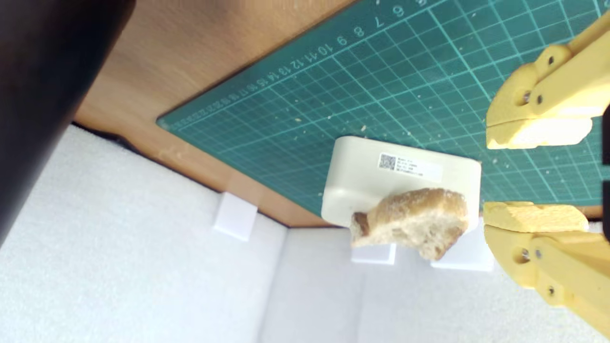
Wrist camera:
Q: Tell me how far into the scene the QR code seen at (386, 160) sits, measured from the camera. Answer in mm.
A: 333 mm
Q: Ignore everything else; how wide is the white block seen at (236, 213), in mm?
A: 71 mm
Q: Checking: how far is the bread seen at (418, 219) from my camera right now, in mm?
A: 281 mm
